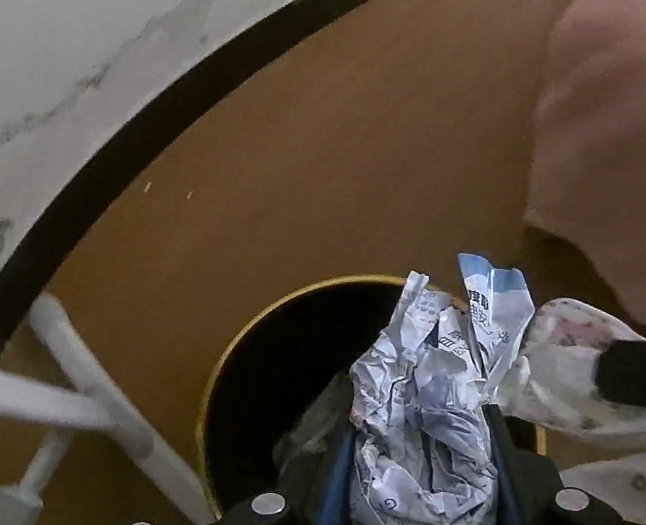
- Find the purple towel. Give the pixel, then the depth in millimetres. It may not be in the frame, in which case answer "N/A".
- N/A
- Tell me the distance from the camera to the point at (390, 490).
- 91 mm.
- What's the distance to the crumpled blue-and-white wrapper from the camera position? It may not be in the frame, in which case answer "N/A".
- 93 mm.
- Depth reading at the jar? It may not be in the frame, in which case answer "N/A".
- N/A
